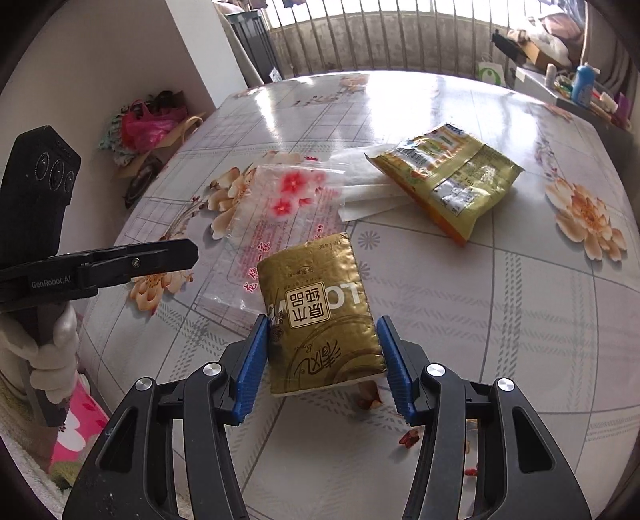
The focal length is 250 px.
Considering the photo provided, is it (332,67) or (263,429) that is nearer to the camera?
(263,429)

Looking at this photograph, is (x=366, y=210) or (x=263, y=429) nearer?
(x=263, y=429)

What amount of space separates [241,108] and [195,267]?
335 mm

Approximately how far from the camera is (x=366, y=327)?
0.096m

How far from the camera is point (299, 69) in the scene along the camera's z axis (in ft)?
5.984

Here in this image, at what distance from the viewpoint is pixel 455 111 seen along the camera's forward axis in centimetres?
22.4

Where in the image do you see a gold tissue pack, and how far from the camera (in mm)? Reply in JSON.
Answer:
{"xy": [320, 316], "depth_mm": 101}

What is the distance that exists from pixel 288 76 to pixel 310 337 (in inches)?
85.11

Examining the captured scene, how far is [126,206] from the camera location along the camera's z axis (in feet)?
3.072

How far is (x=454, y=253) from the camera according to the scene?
14.0 cm

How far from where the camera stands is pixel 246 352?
0.284 feet

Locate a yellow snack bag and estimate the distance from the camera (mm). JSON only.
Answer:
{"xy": [452, 176], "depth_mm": 142}

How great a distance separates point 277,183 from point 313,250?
0.387 feet

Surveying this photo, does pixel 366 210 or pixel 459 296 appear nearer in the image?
pixel 459 296

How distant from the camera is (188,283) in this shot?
0.174 metres

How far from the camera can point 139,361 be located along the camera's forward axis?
0.477ft

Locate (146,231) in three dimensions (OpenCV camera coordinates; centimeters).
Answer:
(-21.5, -3.7, 23.4)

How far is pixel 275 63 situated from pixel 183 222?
165.8 cm

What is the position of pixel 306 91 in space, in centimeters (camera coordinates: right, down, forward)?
(-3.4, -28.1, 33.0)
